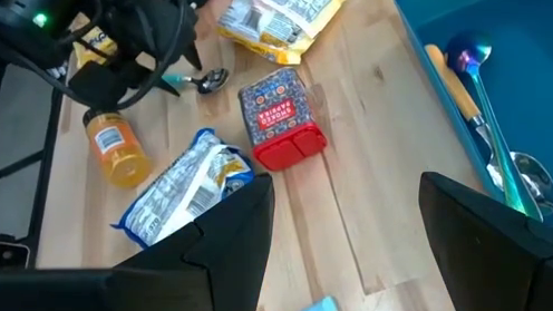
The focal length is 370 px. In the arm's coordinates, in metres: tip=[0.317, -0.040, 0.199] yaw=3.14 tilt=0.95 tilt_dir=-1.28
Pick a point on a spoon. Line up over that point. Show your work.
Spoon: pixel (534, 173)
Spot straight below the gripper: (435, 287)
Offset right in the picture ≈ 0.086 m
Offset up in the picture ≈ 0.074 m
Picture right, in the arm's axes = (cos(yaw), sin(yaw)) = (cos(3.14), sin(3.14)) = (-1.000, 0.002)
Picture up, in the arm's axes = (-sin(yaw), cos(yaw)) = (-0.002, -1.000)
Move = offset right × picture right + offset up × picture up = 0.086 × (-1.000, 0.002) + 0.074 × (-0.002, -1.000) = (-0.086, -0.074) m
New position = tip + move = (0.317, -0.040) + (-0.086, -0.074) = (0.231, -0.114) m
Distance to move = √((-0.086)² + (-0.074)²) = 0.113 m
Lined up to begin with (within 0.02 m)? 0.113 ≥ 0.02, so no
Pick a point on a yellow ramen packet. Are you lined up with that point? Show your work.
Yellow ramen packet: pixel (285, 6)
Spot straight below the gripper: (435, 287)
Offset right in the picture ≈ -0.114 m
Offset up in the picture ≈ 0.297 m
Picture right, in the arm's axes = (cos(yaw), sin(yaw)) = (cos(3.14), sin(3.14)) = (-1.000, 0.002)
Picture up, in the arm's axes = (-sin(yaw), cos(yaw)) = (-0.002, -1.000)
Move = offset right × picture right + offset up × picture up = -0.114 × (-1.000, 0.002) + 0.297 × (-0.002, -1.000) = (0.113, -0.297) m
New position = tip + move = (0.317, -0.040) + (0.113, -0.297) = (0.430, -0.337) m
Distance to move = √(0.113² + (-0.297)²) = 0.318 m
Lined up (within 0.02 m)? 0.318 ≥ 0.02, so no
